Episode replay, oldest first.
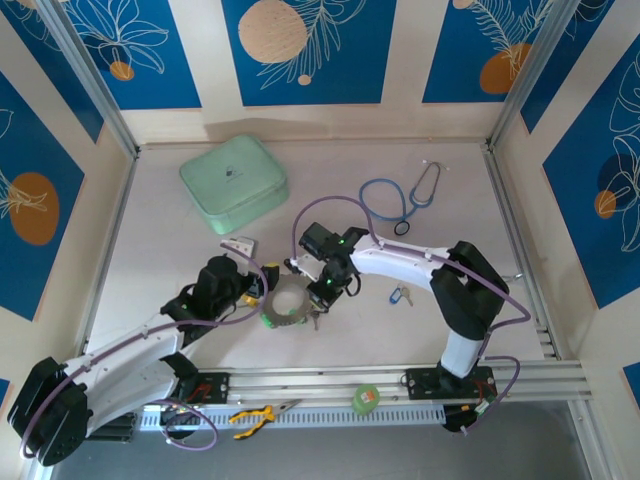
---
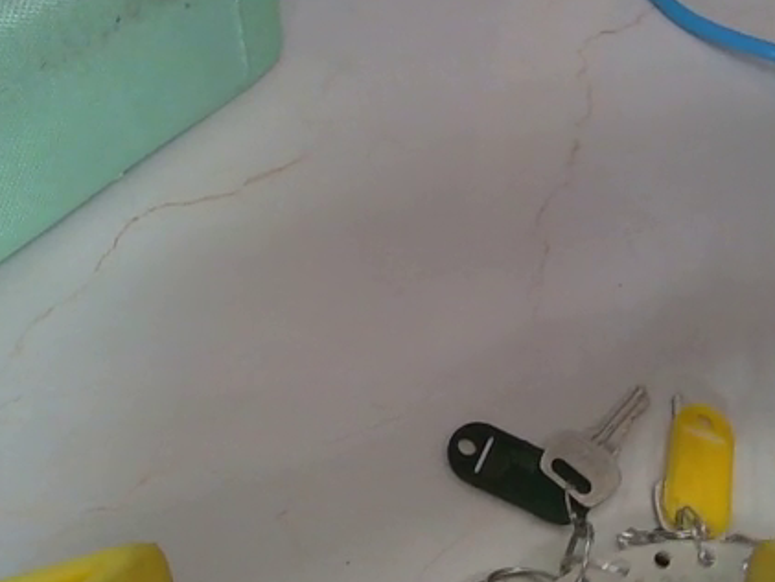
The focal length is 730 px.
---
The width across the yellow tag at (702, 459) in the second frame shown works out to 23 millimeters.
